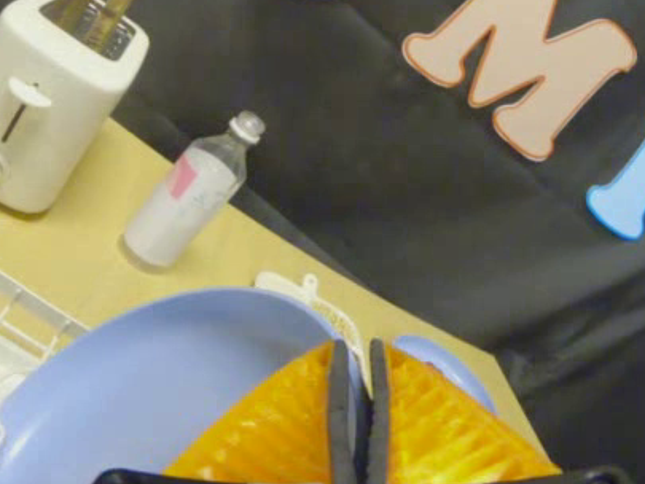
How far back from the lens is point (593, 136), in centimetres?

80.3 cm

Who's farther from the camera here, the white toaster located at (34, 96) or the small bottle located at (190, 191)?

the small bottle

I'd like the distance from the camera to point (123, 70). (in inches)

15.4 in

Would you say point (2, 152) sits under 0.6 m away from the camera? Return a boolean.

true

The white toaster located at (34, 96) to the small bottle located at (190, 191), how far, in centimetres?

17.1 cm

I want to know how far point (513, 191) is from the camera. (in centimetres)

84.4 cm

